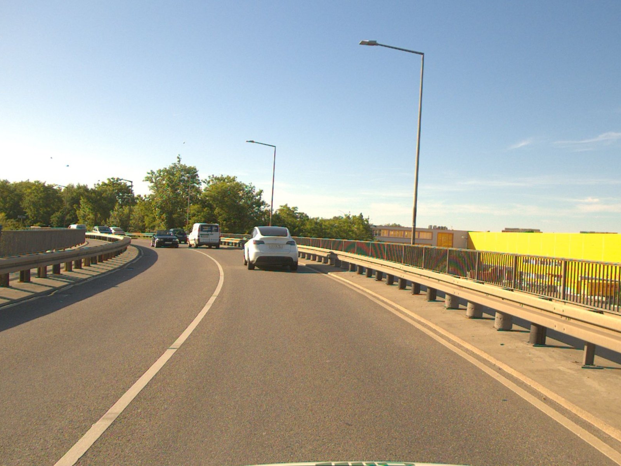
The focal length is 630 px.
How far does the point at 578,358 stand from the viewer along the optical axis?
7.25 metres

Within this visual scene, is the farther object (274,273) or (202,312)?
(274,273)

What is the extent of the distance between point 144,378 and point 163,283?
37.3ft

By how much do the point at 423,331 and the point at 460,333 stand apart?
654mm

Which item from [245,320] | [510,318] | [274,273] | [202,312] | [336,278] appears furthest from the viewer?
[274,273]

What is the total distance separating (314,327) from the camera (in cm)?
999

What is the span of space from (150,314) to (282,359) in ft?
15.1

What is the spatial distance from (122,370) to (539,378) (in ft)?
14.6

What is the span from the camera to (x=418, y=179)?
25370 mm

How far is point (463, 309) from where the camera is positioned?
1183 cm

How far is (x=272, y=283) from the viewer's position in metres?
18.0

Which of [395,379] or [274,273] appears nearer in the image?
[395,379]

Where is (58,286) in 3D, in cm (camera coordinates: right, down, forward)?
(-619, 125, 1566)

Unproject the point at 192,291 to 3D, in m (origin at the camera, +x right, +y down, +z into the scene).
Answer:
(-2.86, 1.36, 15.34)

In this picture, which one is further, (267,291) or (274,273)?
(274,273)

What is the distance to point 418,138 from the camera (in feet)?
82.9

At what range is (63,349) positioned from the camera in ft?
26.5

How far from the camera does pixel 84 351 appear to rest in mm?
7969

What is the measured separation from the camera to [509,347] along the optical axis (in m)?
7.97

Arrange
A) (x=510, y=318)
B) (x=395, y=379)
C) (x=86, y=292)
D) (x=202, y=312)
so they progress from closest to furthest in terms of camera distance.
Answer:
1. (x=395, y=379)
2. (x=510, y=318)
3. (x=202, y=312)
4. (x=86, y=292)

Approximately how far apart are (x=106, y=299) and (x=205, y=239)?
113 feet

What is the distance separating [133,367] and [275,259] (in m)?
16.0

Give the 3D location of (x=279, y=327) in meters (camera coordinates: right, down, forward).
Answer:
(-0.49, 1.42, 9.93)
